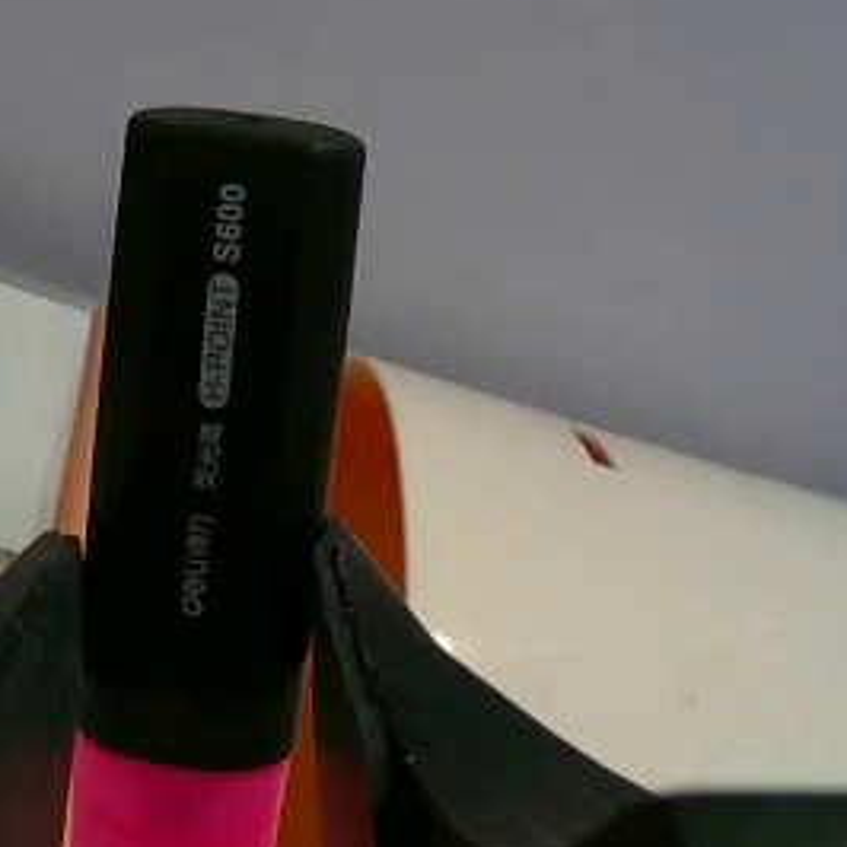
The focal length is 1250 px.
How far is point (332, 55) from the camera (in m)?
0.570
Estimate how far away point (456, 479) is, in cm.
27.0
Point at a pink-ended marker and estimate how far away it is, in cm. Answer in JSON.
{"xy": [227, 320], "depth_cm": 13.0}
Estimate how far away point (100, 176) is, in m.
0.635
